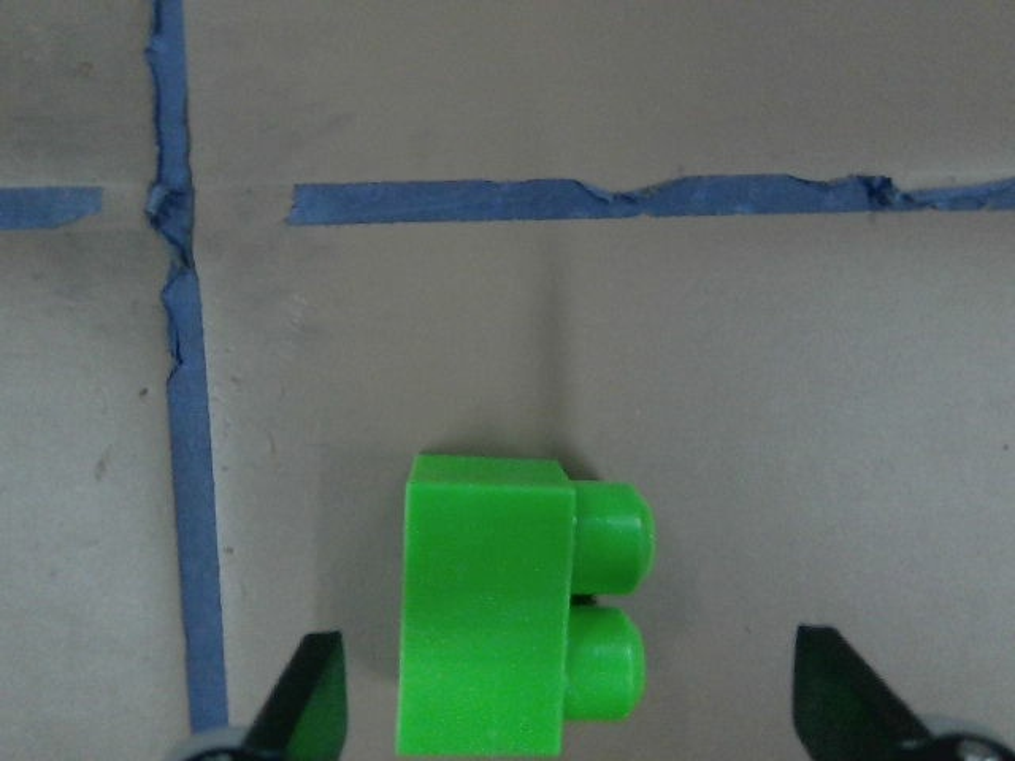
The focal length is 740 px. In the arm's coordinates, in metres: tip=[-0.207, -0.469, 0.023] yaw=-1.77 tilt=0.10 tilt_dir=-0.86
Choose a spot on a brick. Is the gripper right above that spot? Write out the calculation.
Brick: at (490, 627)
Going straight down, the gripper lands at: (562, 638)
Error right in the image ≈ -0.016 m
Error up in the image ≈ 0.004 m
Image right, in the arm's axes = (cos(yaw), sin(yaw)) = (cos(-1.77), sin(-1.77)) = (-0.198, -0.980)
Image up, in the arm's axes = (-sin(yaw), cos(yaw)) = (0.980, -0.198)
Move = error right × image right + error up × image up = -0.016 × (-0.198, -0.980) + 0.004 × (0.980, -0.198) = (0.007, 0.015) m
Target = tip + move = (-0.207, -0.469) + (0.007, 0.015) = (-0.200, -0.454) m
Distance to move = √(0.007² + 0.015²) = 0.017 m
Lined up (within 0.02 m)? 0.017 < 0.02, so yes
